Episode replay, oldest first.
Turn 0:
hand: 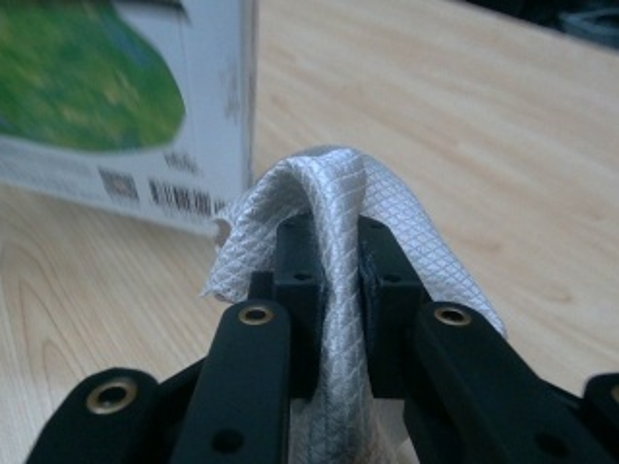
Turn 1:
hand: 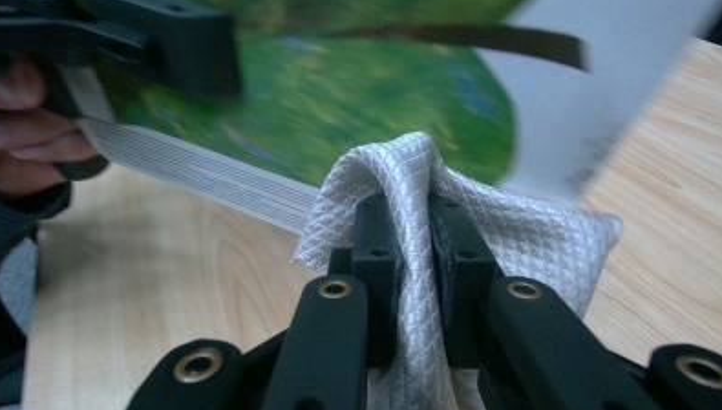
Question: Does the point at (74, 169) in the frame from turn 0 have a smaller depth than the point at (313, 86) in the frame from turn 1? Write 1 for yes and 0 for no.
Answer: 0

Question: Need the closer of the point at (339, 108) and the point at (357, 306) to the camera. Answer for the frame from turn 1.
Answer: The point at (357, 306).

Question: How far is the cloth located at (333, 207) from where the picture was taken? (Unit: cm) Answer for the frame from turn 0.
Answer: 9.0 centimetres.

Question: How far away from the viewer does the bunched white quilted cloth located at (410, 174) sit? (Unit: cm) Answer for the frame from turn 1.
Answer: 8.8 centimetres.

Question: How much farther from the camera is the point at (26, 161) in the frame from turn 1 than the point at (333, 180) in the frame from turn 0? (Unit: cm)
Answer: 9.5 centimetres.

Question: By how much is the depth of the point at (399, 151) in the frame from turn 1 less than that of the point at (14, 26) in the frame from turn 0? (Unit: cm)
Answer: 2.5 centimetres.

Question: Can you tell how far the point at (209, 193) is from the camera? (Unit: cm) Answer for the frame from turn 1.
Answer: 15.9 centimetres.

